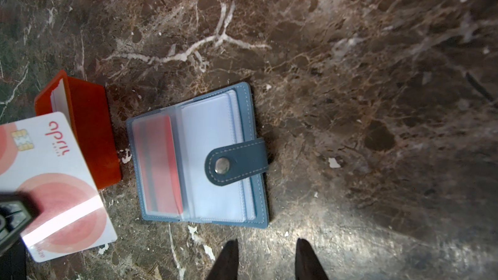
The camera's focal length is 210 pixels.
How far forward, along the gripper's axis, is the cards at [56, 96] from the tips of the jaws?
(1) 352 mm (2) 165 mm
2
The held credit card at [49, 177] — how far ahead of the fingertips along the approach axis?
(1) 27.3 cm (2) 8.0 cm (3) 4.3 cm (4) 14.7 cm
3
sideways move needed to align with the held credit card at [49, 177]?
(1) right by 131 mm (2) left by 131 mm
2
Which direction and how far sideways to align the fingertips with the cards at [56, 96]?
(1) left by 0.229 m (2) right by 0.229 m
1
